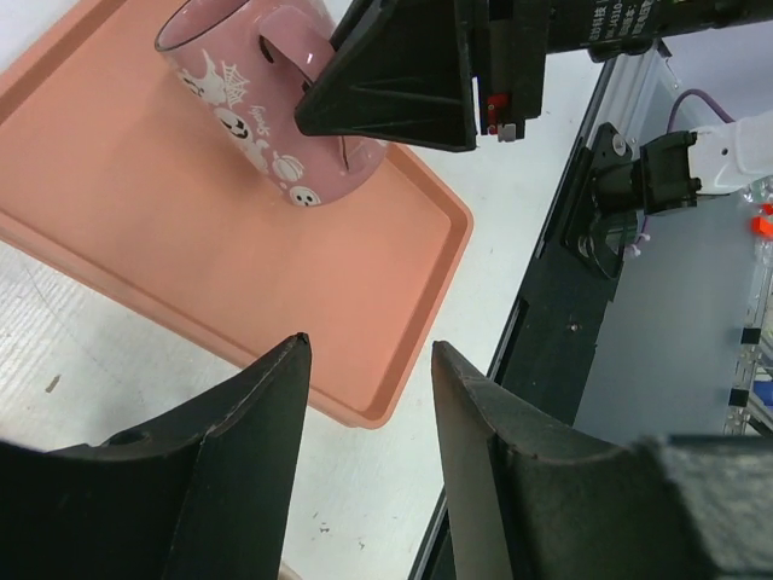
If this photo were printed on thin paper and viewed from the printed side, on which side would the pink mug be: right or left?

left

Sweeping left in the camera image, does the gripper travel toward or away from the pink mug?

toward

